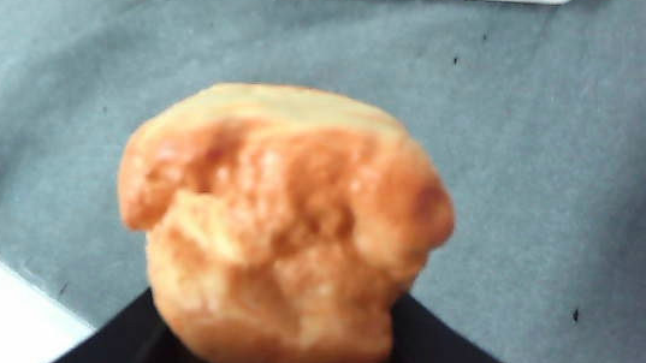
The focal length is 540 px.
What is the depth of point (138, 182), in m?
0.079
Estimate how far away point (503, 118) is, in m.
0.321
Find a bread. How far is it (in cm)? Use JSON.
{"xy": [291, 207], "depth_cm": 7.4}
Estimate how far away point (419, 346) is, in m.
0.079
